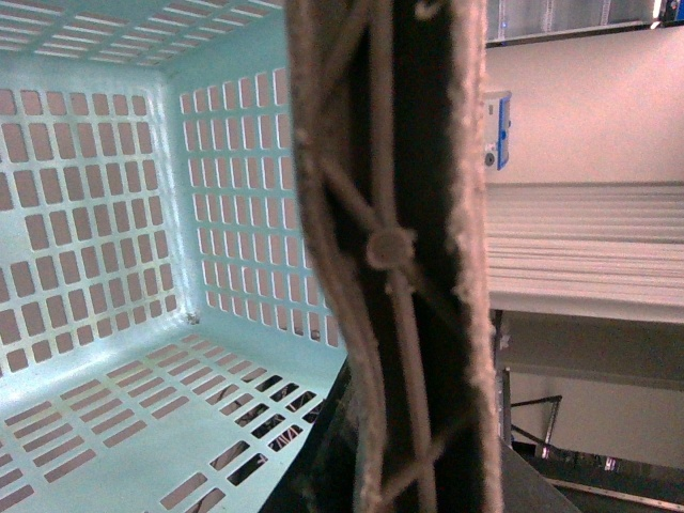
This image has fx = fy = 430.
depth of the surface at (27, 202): 25.9 cm
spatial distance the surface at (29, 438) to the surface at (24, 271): 10.1 cm
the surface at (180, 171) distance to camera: 32.2 cm
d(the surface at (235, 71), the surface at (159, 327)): 20.4 cm
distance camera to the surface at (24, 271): 26.5 cm
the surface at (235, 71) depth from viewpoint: 26.6 cm
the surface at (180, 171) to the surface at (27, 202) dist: 10.0 cm
